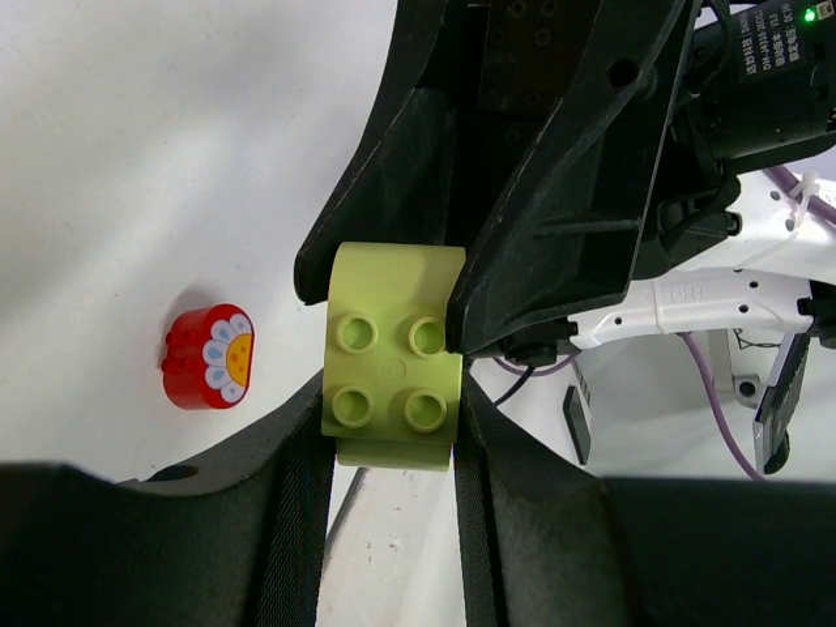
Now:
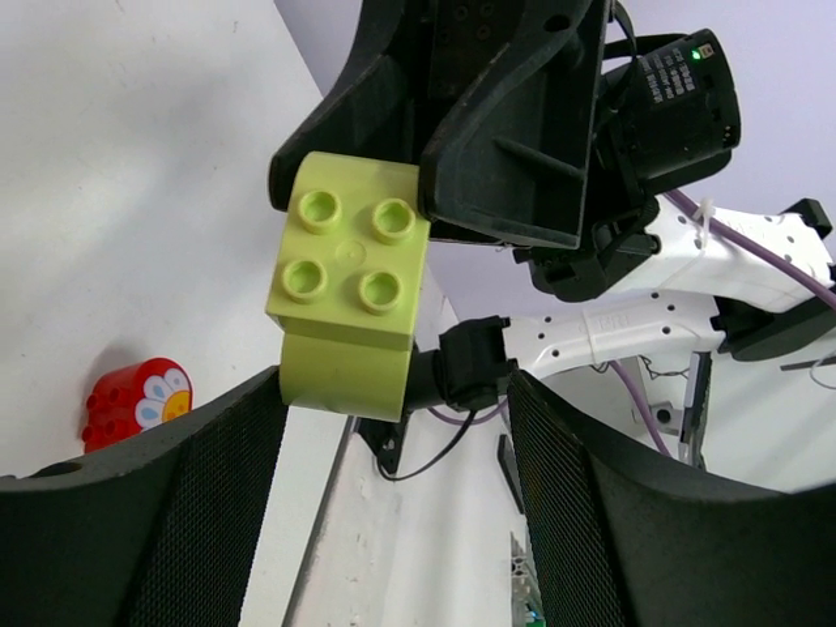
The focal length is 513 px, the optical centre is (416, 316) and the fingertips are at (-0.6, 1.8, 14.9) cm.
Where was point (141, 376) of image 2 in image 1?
[209, 320]
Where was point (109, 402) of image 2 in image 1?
[182, 341]
